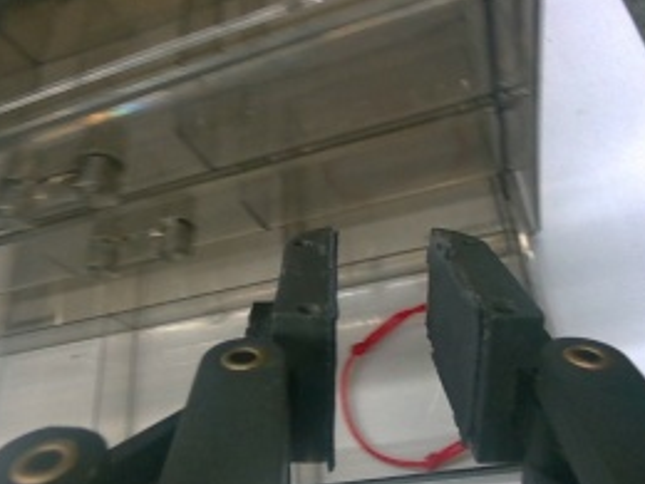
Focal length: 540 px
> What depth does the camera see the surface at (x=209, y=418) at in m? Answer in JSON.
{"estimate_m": 0.060}
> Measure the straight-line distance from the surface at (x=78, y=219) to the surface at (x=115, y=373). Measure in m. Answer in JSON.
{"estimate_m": 0.080}
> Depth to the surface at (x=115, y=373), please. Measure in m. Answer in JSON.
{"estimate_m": 0.212}
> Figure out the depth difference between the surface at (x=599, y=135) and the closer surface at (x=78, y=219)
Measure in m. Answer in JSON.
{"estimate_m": 0.032}
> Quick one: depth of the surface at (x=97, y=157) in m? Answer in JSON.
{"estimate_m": 0.135}
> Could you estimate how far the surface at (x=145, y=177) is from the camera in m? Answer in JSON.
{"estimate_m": 0.144}
